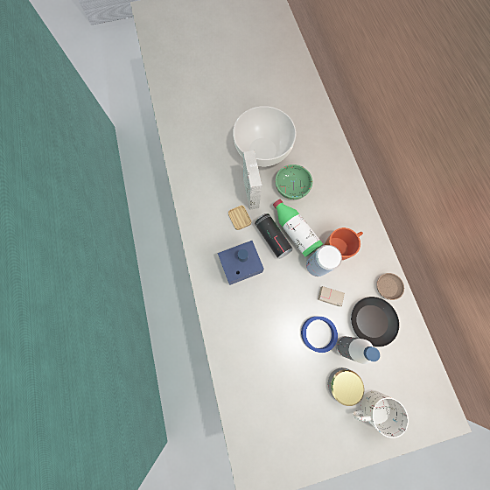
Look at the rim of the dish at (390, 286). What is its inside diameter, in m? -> About 0.072 m
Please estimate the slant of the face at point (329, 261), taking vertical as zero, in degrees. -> About 90 deg
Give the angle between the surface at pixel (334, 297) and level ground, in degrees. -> About 0 deg
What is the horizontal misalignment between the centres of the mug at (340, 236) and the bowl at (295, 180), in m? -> About 0.242 m
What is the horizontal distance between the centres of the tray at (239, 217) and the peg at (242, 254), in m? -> About 0.140 m
